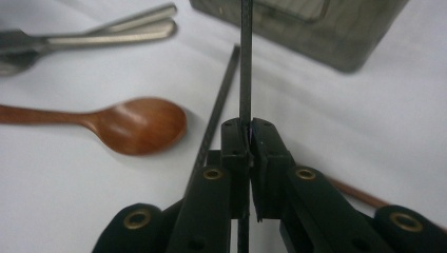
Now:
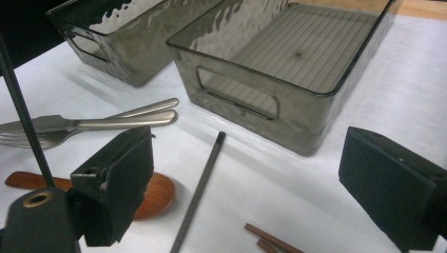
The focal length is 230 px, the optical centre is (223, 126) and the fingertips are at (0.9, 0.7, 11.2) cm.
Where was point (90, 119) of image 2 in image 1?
[62, 35]
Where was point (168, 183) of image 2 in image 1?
[175, 111]
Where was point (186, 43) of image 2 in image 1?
out of view
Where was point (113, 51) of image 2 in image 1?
out of view
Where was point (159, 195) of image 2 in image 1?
[165, 125]
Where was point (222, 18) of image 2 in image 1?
out of view
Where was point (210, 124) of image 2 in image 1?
[221, 37]
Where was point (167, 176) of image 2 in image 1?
[172, 102]
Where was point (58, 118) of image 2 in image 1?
[20, 35]
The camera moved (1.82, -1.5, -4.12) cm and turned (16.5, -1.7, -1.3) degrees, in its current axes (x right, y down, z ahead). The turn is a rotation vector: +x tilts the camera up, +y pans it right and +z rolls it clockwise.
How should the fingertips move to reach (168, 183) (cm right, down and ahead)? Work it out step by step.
In image 1: (175, 111)
Lens distortion: small
Without the rotation = (175, 111) rotated by (-16.5, 1.7, 1.3) degrees = (181, 177)
Parallax in x = 181 − 168 = 13 px
Pixels from centre = 181 − 223 = -42 px
Depth = (focal length × move right − pixels from centre × move ahead) ÷ parallax = (230 × 1.82 − (-42) × (-4.12)) ÷ 13 = (418.6 − 173.04) ÷ 13 = 245.56 ÷ 13 = 18.9 cm
Right of the camera = (x − centre x) × depth ÷ focal length = (168 − 223) × 18.9 ÷ 230 = -4.5 cm
Down from the camera = (y − centre y) × depth ÷ focal length = (183 − 126) × 18.9 ÷ 230 = 4.7 cm
From the fingertips = (right, down, depth) − fingertips = (-4.5, 4.7, 18.9) − (0.9, 0.7, 11.2) = (-5.4, 4.0, 7.7) cm
Between the fingers? no
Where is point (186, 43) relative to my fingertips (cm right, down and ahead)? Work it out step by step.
In image 1: out of view, so can't triangulate
Depth by eye ≈ 23.0 cm
Right of the camera = (x − centre x) × depth ÷ focal length = (186 − 223) × 23.0 ÷ 230 = -3.7 cm
Down from the camera = (y − centre y) × depth ÷ focal length = (43 − 126) × 23.0 ÷ 230 = -8.3 cm
From the fingertips = (right, down, depth) − fingertips = (-3.7, -8.3, 23.0) − (0.9, 0.7, 11.2) = (-4.6, -9.0, 11.8) cm
Between the fingers? no
